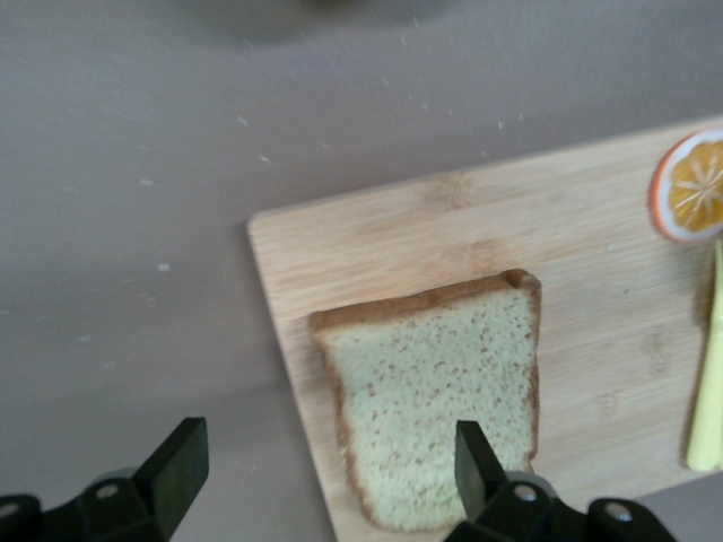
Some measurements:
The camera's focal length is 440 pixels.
Q: What movement along the gripper's own three axes takes its tips to the round dried orange slice at (691, 185)? Give it in centimetres. Reply in plain English.
A: 18.2 cm to the right, 9.7 cm up and 7.1 cm forward to reach the round dried orange slice at (691, 185).
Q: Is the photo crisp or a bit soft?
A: The photo is a bit soft and slightly blurry.
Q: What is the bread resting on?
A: The bread is resting on a light wooden board.
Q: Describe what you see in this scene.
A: A light wooden board lies at an angle on a grey surface scattered with small pale specks. On the board are a square slice of bread with a brown crust, a round orange slice and a pale yellow-green, handle-like object at the right edge. Two black gripper fingers reach in from the bottom of the view.
